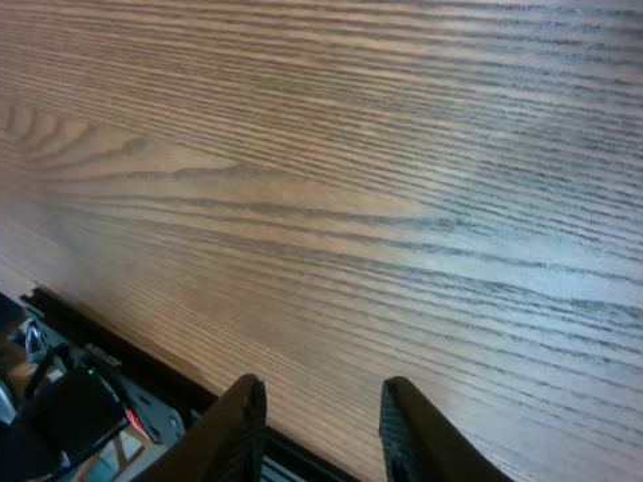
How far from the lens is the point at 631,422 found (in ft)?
0.528

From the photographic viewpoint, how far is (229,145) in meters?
0.208

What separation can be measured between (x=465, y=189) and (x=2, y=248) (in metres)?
0.502

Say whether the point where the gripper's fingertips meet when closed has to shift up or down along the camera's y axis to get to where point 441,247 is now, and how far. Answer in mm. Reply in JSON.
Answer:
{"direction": "up", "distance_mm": 32}

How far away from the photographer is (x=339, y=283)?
0.210 metres

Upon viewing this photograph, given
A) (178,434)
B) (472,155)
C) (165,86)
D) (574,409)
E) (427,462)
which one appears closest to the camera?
(427,462)

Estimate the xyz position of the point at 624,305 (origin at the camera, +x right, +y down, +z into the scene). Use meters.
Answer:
(0.101, 0.022, 0.143)

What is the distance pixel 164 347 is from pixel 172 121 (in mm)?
204

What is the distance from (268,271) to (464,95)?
13.7cm

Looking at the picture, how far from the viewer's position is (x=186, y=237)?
262 mm

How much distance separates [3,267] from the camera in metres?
0.493

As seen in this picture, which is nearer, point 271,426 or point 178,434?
point 271,426

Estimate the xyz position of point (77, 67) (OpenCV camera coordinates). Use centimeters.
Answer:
(-13.9, -9.9, 24.5)

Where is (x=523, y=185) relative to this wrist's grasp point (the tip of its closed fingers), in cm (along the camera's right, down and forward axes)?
(6.7, -5.3, 4.8)

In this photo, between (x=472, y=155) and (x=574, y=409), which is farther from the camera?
(x=574, y=409)

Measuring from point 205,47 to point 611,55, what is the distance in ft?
0.496

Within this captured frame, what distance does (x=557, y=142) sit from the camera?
0.132m

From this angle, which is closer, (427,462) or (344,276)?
(427,462)

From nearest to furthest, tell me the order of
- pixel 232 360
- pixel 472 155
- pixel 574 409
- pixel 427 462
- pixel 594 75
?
pixel 427 462
pixel 594 75
pixel 472 155
pixel 574 409
pixel 232 360

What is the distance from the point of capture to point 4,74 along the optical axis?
0.293 metres

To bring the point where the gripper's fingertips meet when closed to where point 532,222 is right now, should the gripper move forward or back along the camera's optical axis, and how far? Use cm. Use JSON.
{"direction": "forward", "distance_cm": 5.2}

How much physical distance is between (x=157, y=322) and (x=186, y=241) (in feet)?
0.351

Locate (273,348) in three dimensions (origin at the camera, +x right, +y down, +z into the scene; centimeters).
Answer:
(-2.9, 6.6, 26.7)

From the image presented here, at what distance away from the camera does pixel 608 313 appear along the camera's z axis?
0.482 ft

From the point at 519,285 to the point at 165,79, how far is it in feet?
0.603

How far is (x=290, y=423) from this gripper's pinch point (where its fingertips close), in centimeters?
22.6

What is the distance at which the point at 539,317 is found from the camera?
162mm
